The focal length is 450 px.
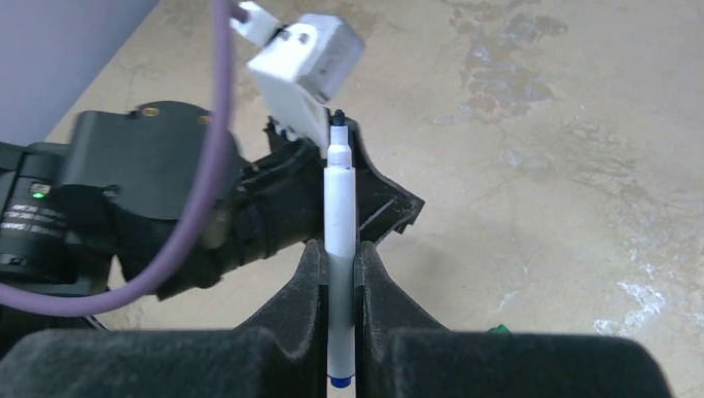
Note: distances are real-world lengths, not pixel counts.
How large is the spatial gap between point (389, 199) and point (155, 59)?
49.8 cm

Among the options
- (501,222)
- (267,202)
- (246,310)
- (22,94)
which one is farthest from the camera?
(22,94)

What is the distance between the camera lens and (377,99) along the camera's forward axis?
497 millimetres

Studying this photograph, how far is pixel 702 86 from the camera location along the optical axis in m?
0.40

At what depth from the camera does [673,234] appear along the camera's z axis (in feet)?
1.15

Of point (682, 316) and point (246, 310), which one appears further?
point (246, 310)

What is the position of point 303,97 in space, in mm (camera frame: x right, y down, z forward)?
(-26, -54, 235)

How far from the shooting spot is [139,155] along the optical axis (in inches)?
6.71

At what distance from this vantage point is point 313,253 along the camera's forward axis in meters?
0.13

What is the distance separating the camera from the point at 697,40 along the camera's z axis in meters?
0.41

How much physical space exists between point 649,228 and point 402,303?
1.161ft

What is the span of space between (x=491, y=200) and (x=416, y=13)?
0.856 ft

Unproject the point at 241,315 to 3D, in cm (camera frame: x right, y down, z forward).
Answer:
(-11.0, 11.5, 43.8)

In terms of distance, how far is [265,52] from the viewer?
0.798ft

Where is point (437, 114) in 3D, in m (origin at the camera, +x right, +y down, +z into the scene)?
(0.089, -0.088, 0.465)

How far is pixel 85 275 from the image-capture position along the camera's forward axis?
0.696ft

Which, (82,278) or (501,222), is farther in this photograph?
(501,222)

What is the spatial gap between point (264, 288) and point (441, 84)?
0.28 meters

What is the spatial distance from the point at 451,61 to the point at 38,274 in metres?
0.43

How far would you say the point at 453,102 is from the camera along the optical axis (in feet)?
1.53

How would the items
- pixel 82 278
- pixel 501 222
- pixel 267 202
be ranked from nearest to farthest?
pixel 82 278
pixel 267 202
pixel 501 222

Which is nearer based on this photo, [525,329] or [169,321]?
[525,329]

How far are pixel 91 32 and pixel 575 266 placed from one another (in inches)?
29.26
